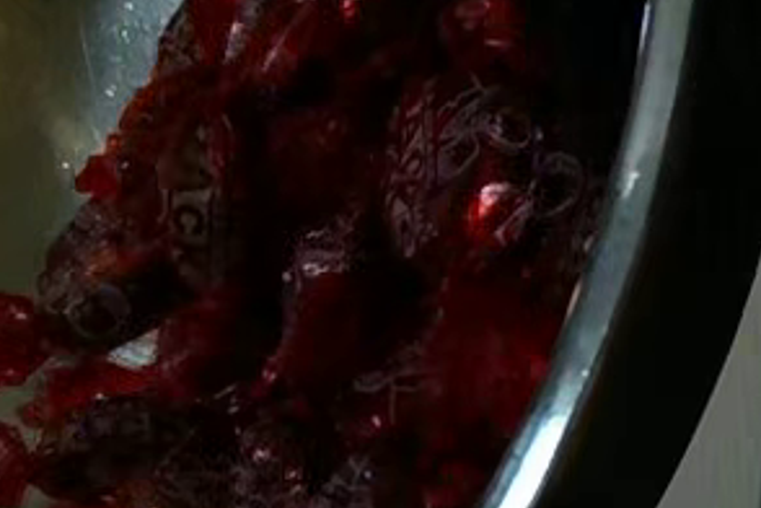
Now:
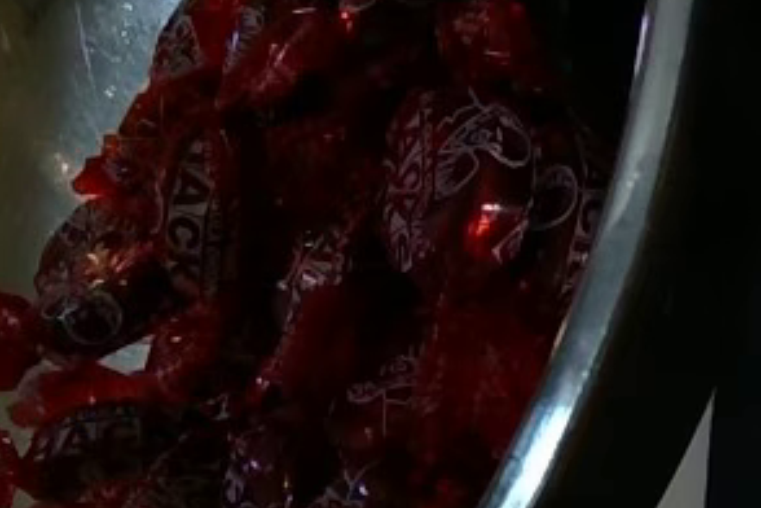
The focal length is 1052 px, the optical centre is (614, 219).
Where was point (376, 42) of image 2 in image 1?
moved
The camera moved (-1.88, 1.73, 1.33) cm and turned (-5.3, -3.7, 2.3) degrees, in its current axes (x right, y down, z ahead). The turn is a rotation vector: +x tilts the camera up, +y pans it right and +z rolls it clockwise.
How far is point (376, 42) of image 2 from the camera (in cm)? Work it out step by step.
In image 1: it moved, so can't triangulate
Depth by eye ≈ 13.4 cm
